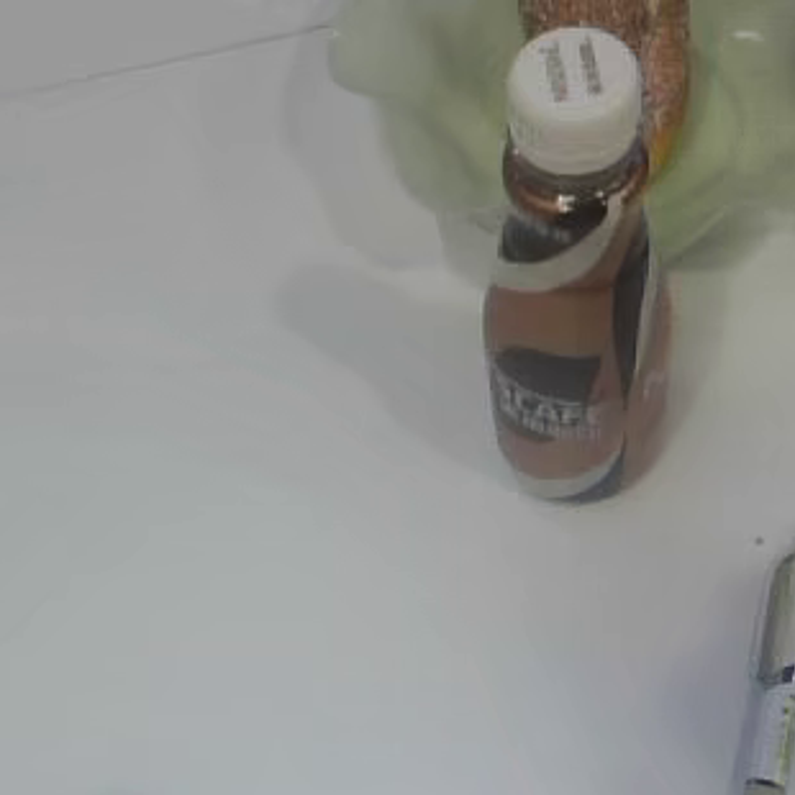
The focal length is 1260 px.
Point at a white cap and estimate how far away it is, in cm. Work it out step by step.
Location: (575, 78)
Edges: (509, 100), (642, 100)
Apparent span = 642 - 509 = 133 px
Physical span: about 3.1 cm
Distance from the camera = focal length * physical span / apparent span = 1260 * 3.1 / 133 = 29.4 cm
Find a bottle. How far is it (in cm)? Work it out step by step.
Location: (575, 314)
Edges: (496, 264), (655, 264)
Apparent span = 655 - 496 = 159 px
Physical span: about 4.4 cm
Distance from the camera = focal length * physical span / apparent span = 1260 * 4.4 / 159 = 34.9 cm
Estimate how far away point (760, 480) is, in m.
0.431
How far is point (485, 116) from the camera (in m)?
0.509
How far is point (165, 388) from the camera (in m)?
0.466
